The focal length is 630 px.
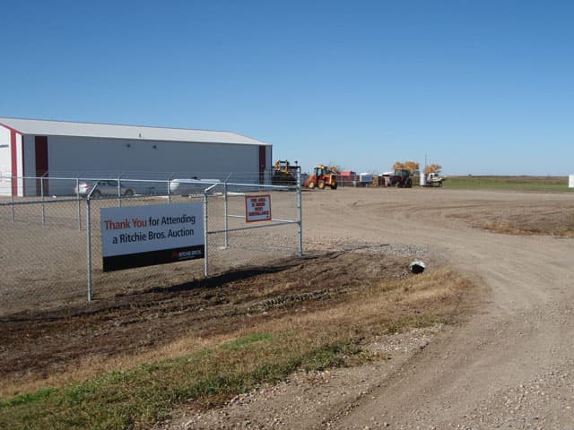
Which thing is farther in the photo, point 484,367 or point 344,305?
point 344,305

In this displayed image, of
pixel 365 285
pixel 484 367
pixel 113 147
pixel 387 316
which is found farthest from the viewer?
pixel 113 147

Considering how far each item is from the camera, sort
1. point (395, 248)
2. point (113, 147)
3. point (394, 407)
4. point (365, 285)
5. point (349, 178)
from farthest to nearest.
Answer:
point (349, 178) → point (113, 147) → point (395, 248) → point (365, 285) → point (394, 407)

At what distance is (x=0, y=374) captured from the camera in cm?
808

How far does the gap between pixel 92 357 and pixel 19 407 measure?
7.95ft

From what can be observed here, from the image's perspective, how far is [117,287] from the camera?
13008mm

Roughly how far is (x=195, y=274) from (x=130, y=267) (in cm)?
220

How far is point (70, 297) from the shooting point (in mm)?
12070

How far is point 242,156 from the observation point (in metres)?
58.6

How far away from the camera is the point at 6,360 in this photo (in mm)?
8594

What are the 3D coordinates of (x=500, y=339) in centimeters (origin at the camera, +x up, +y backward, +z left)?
(-160, -800, -273)

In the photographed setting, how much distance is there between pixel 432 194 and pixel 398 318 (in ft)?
141

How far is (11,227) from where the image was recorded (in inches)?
859

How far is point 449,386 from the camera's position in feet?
20.1

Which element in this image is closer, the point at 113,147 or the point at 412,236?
the point at 412,236

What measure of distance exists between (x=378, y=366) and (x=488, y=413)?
1.51 meters

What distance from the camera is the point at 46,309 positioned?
11.2 meters

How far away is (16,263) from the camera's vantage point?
49.5ft

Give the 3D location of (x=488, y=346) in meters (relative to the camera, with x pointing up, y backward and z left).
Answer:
(-1.61, -7.68, -2.47)

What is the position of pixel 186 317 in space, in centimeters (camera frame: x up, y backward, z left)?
(-180, -1095, 175)

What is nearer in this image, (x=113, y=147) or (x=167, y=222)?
(x=167, y=222)

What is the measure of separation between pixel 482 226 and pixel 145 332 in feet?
62.3

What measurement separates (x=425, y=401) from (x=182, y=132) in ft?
184
